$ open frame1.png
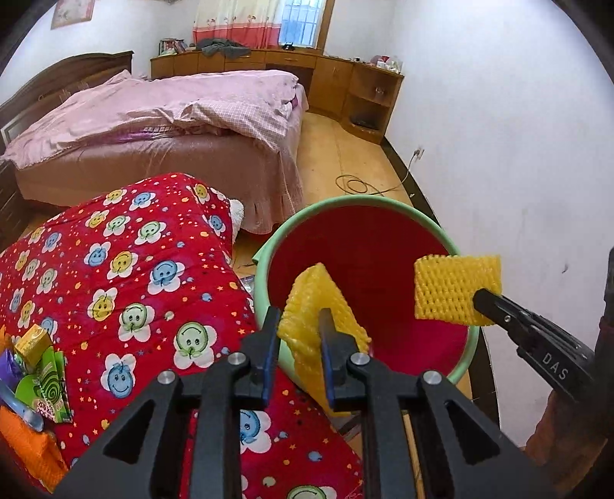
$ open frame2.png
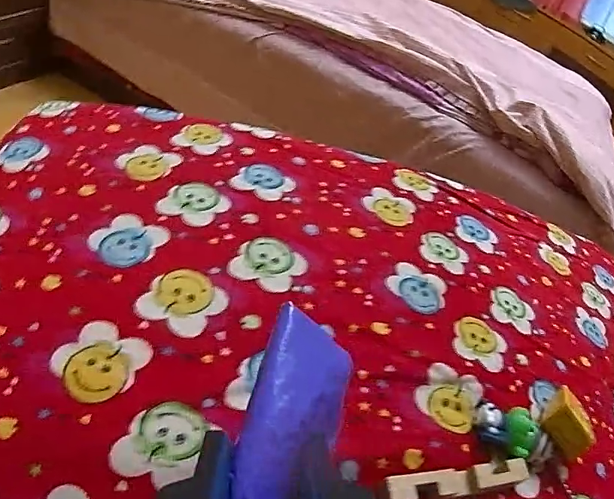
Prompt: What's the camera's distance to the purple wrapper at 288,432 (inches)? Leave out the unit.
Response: 4.6

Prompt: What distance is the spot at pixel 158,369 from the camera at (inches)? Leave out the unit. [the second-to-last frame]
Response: 5.3

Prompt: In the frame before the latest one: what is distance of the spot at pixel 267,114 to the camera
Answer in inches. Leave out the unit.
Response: 25.9

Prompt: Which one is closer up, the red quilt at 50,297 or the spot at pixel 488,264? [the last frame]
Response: red quilt at 50,297

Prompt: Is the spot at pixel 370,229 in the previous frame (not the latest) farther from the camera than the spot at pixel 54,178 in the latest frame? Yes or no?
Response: Yes.

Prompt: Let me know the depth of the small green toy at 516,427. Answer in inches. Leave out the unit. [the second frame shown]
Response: 7.5

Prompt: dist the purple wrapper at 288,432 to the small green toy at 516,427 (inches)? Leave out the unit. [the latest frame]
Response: 5.1

